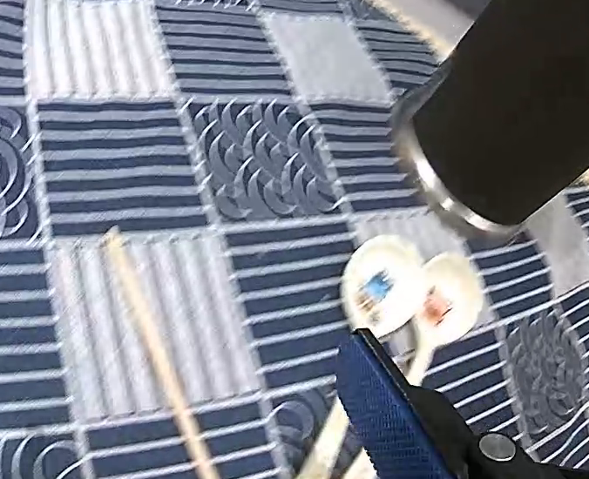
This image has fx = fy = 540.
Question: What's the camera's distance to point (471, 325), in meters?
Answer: 0.272m.

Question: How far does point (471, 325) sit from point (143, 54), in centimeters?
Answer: 22.4cm.

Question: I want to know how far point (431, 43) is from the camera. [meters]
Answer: 0.394m.

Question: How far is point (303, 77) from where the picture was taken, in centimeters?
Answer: 30.7cm.

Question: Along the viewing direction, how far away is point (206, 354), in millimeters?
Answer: 209mm.

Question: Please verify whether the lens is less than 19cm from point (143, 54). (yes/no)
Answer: No.

